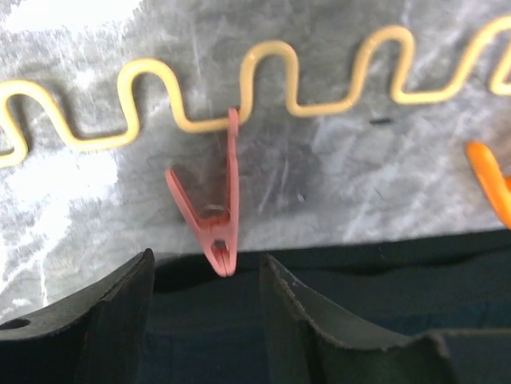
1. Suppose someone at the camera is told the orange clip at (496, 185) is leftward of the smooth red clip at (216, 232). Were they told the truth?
no
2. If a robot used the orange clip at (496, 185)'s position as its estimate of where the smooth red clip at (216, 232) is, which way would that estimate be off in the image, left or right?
right
